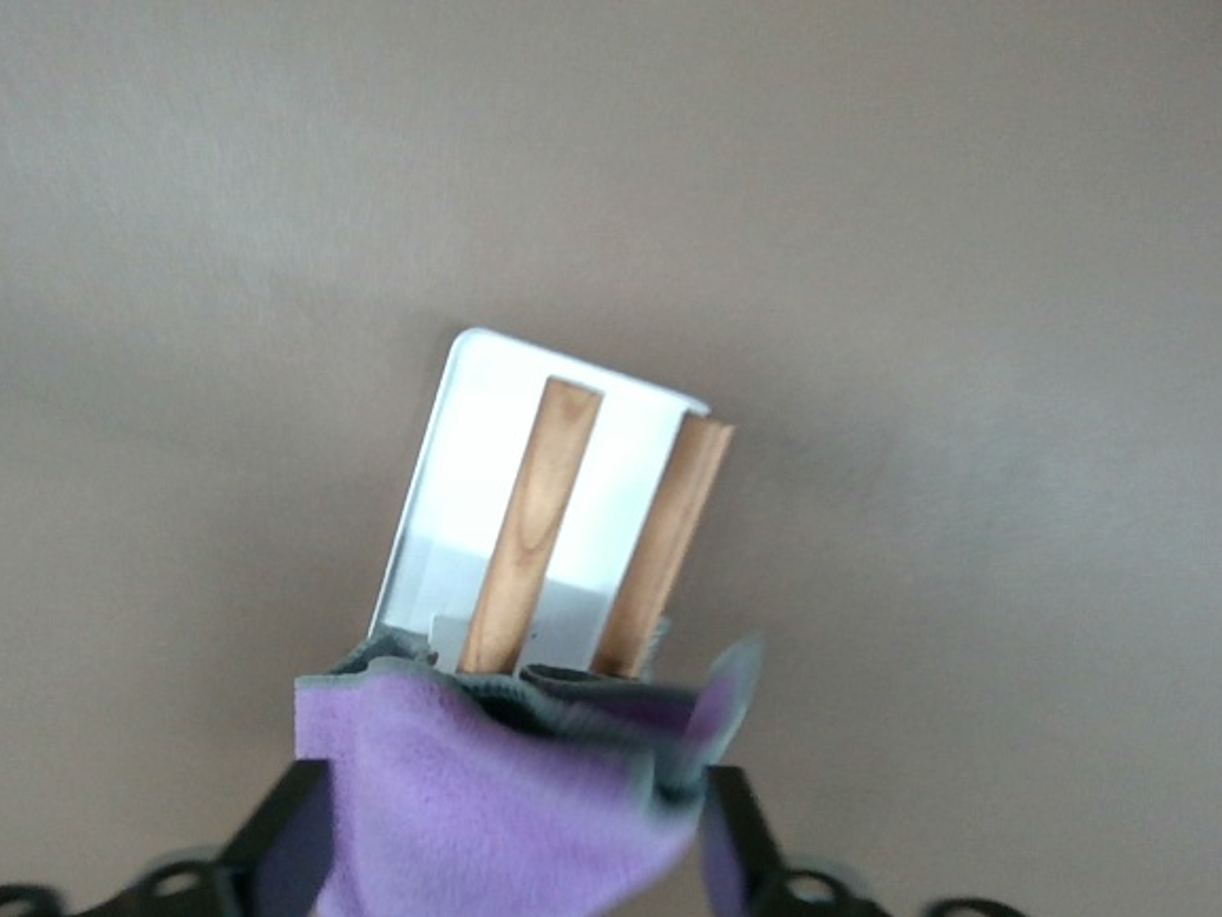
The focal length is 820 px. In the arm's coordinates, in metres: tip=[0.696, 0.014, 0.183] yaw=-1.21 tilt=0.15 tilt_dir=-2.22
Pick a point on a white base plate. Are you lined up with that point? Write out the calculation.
White base plate: pixel (460, 454)
Spot straight below the gripper: (515, 748)
Offset right in the picture ≈ -0.018 m
Offset up in the picture ≈ 0.052 m
Picture right, in the arm's axes = (cos(yaw), sin(yaw)) = (cos(-1.21), sin(-1.21)) = (0.353, -0.936)
Picture up, in the arm's axes = (-sin(yaw), cos(yaw)) = (0.936, 0.353)
Move = offset right × picture right + offset up × picture up = -0.018 × (0.353, -0.936) + 0.052 × (0.936, 0.353) = (0.042, 0.035) m
Goal = tip + move = (0.696, 0.014) + (0.042, 0.035) = (0.738, 0.049) m
Length of the move = √(0.042² + 0.035²) = 0.055 m
Lined up (within 0.02 m)? 0.055 ≥ 0.02, so no
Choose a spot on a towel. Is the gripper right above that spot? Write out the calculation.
Towel: pixel (490, 850)
Spot straight below the gripper: (515, 748)
Offset right in the picture ≈ -0.008 m
Offset up in the picture ≈ -0.029 m
Picture right, in the arm's axes = (cos(yaw), sin(yaw)) = (cos(-1.21), sin(-1.21)) = (0.353, -0.936)
Picture up, in the arm's axes = (-sin(yaw), cos(yaw)) = (0.936, 0.353)
Move = offset right × picture right + offset up × picture up = -0.008 × (0.353, -0.936) + (-0.029) × (0.936, 0.353) = (-0.030, -0.003) m
Goal = tip + move = (0.696, 0.014) + (-0.030, -0.003) = (0.666, 0.011) m
Length of the move = √((-0.030)² + (-0.003)²) = 0.030 m
Lined up (within 0.02 m)? 0.030 ≥ 0.02, so no
